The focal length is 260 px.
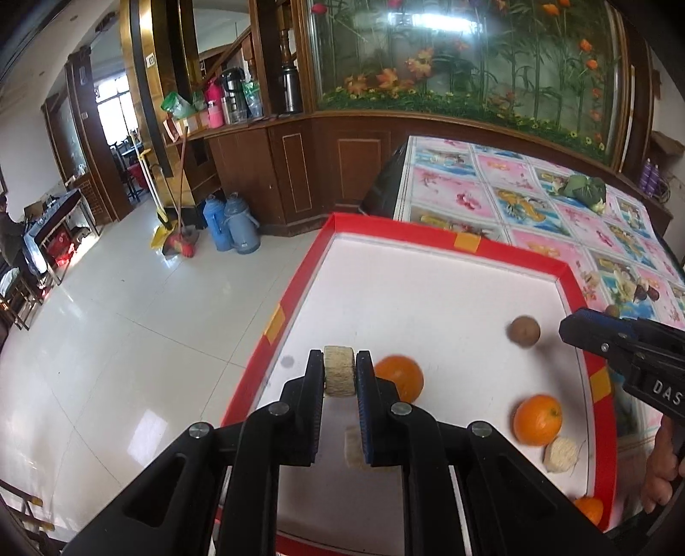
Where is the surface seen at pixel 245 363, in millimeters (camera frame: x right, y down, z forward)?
(-409, 319, 1061)

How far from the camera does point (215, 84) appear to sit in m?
1.19

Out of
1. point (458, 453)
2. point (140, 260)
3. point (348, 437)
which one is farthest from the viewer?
point (140, 260)

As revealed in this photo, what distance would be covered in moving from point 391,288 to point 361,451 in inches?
5.45

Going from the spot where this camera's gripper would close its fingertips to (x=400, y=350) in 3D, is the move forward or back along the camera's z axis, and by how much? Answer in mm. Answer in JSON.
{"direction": "forward", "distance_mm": 47}

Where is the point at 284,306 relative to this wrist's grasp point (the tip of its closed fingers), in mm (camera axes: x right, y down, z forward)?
(-38, -23, 50)

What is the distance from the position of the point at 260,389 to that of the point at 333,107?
1430 millimetres

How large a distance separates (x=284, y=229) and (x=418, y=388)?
1.56 meters

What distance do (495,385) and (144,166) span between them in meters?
2.29

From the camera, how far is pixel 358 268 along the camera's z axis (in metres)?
0.24

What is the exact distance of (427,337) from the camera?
0.18 meters

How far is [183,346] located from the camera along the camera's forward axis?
1.12 metres

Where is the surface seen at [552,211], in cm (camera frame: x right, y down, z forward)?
(37.4, -13.7, 33.6)

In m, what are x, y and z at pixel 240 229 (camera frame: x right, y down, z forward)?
(-0.580, -0.353, 1.448)

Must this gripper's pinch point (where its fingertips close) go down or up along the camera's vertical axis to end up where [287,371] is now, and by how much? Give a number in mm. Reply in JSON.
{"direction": "down", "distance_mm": 21}

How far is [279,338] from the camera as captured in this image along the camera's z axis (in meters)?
0.18

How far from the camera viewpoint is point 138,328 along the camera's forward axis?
1.21m

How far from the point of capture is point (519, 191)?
386mm

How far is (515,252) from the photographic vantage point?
0.721 ft

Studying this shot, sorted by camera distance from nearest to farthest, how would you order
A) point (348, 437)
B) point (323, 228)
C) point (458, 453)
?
point (458, 453) → point (348, 437) → point (323, 228)

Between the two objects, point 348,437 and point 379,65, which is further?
point 379,65

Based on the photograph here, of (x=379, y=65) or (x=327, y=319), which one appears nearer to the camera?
(x=327, y=319)

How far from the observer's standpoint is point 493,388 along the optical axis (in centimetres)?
15.1

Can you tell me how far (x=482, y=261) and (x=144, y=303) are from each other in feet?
5.86

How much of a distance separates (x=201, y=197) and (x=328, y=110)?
1.17m

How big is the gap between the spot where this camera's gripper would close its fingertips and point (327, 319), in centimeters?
7.0

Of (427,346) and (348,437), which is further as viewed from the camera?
(427,346)
